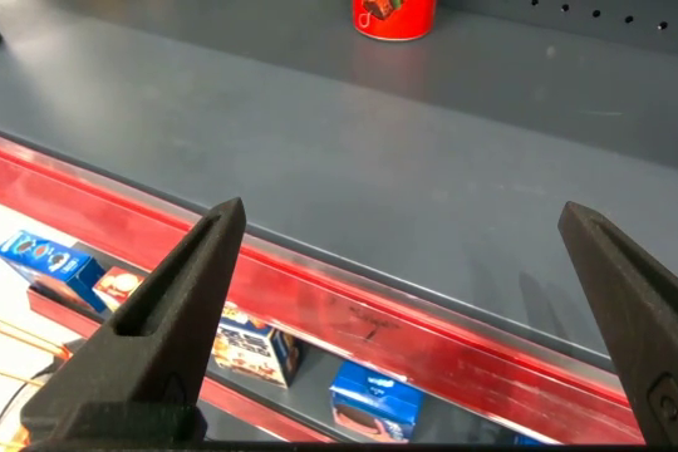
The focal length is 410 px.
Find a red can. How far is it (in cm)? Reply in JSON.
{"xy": [382, 23], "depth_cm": 29.5}
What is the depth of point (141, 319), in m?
0.080
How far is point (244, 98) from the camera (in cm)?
24.4
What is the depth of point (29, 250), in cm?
51.4
